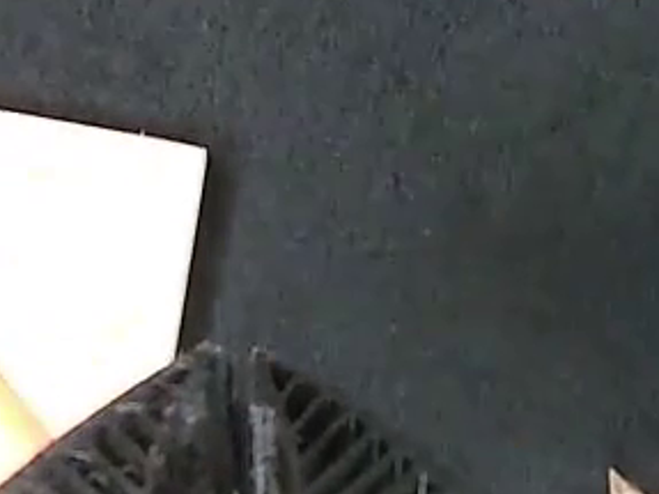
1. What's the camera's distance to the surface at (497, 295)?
Maybe 18.6 cm.
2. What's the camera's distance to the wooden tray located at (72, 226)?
Maybe 17.8 cm.
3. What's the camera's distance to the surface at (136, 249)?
Maybe 17.9 cm.
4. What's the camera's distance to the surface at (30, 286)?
Maybe 17.9 cm.
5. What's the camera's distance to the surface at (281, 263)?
Maybe 18.3 cm.
